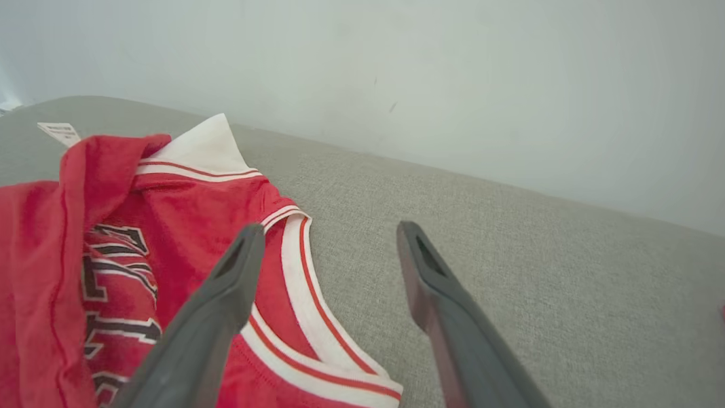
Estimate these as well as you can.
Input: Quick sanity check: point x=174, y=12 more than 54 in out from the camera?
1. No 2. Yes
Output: 1
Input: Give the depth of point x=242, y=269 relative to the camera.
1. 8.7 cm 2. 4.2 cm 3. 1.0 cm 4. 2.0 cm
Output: 1
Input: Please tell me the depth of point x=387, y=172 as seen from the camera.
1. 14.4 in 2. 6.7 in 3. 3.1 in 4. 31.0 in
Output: 1
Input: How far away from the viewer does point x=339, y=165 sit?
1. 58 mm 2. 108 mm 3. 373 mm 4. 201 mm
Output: 3
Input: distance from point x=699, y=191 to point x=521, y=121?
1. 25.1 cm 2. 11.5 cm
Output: 1
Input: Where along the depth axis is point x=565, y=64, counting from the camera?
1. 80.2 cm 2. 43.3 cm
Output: 2
